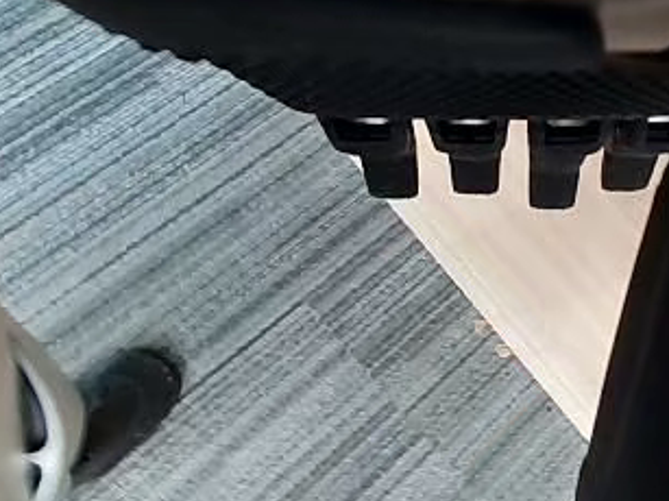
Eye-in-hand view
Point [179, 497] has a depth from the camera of 59 cm.
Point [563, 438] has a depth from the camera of 62 cm.
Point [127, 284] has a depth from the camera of 62 cm.
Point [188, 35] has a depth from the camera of 6 cm.
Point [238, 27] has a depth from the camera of 6 cm.
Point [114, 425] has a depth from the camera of 57 cm.
